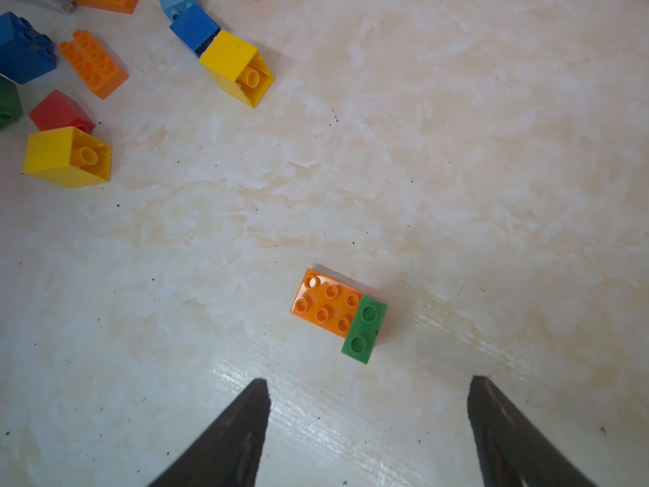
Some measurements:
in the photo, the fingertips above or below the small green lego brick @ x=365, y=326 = Below.
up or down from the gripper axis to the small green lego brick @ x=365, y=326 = Down.
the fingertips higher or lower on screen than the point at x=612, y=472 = Higher.
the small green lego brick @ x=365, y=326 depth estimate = 6.0 inches.
